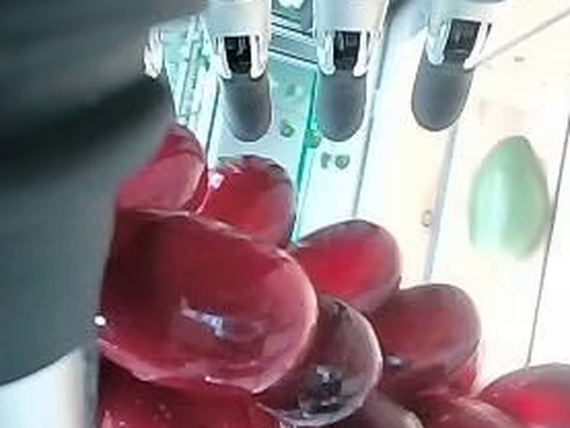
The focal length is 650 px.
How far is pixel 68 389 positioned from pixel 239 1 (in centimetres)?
12.4

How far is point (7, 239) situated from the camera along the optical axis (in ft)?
0.177

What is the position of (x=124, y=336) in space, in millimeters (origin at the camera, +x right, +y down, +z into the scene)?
(-24, 18, 94)

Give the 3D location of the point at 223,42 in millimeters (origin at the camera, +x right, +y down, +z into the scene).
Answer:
(-17, -45, 180)

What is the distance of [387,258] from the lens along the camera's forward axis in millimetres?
140

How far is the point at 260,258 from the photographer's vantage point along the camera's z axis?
95 mm

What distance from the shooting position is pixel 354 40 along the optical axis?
0.587 feet

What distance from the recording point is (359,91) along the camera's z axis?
0.632 feet

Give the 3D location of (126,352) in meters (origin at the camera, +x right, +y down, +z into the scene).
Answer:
(-0.024, 0.021, 0.095)

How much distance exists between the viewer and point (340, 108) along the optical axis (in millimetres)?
193

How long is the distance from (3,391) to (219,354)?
37mm

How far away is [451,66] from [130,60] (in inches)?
5.04

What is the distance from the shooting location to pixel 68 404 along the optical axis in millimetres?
67

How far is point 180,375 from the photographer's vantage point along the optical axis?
0.095m

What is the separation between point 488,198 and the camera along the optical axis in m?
0.616
